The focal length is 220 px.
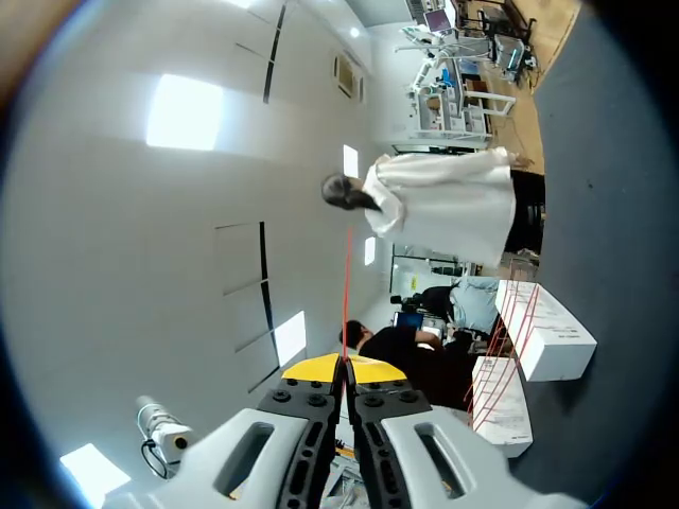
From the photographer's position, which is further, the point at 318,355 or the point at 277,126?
the point at 318,355

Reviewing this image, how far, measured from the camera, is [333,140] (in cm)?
303.2

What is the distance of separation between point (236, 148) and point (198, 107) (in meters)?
0.549

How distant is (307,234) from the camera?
2804mm

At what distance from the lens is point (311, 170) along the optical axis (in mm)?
2667

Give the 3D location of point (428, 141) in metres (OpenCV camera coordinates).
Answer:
(1.771, -2.501, 4.052)

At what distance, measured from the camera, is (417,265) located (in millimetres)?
5621

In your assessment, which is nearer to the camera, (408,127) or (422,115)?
(422,115)

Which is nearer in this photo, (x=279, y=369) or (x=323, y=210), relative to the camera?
(x=279, y=369)

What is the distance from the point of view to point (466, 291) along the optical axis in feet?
4.084

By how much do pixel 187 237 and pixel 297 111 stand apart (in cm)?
190.4

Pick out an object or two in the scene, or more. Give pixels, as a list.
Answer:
- dark desk (626, 211)
- thin red tape (346, 286)

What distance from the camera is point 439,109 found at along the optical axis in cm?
332.2

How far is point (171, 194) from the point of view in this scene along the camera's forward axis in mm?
1174

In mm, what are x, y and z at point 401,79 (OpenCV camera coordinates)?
(1188, -3771, 3443)

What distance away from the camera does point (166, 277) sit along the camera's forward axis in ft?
3.987

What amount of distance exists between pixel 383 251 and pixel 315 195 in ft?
11.032

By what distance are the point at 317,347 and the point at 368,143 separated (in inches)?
156.51
